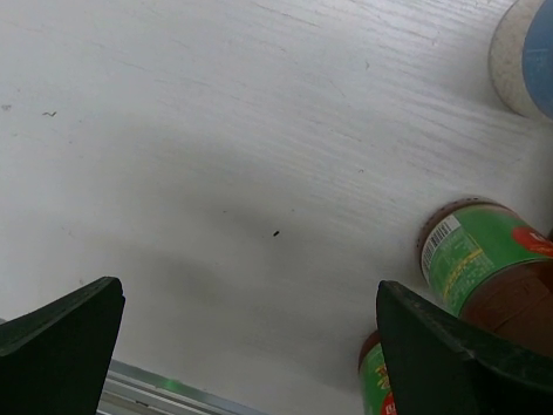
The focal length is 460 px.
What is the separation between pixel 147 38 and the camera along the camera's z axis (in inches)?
9.02

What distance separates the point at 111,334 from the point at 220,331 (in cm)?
13.7

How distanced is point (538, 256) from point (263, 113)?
13.8cm

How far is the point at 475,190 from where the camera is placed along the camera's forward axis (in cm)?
23.4

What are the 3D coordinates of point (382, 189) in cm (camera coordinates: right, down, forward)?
(5.4, -0.9, 23.8)

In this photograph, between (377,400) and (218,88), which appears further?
(218,88)

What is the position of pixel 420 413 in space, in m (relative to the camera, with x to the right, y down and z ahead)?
(0.034, 0.048, 0.105)

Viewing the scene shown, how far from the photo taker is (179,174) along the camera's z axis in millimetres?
246

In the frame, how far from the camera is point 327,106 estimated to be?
23.0 cm

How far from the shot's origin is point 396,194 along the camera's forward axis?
0.238 m

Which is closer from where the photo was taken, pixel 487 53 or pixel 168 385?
pixel 487 53

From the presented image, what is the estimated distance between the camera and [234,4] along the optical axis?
0.726 ft

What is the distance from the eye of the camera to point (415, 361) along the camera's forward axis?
0.109 metres

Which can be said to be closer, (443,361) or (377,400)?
(443,361)

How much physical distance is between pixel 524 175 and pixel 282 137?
12.0 centimetres

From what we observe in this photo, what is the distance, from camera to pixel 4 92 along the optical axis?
0.243m

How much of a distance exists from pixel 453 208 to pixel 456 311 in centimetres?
7.2

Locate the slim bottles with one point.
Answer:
[383, 393]
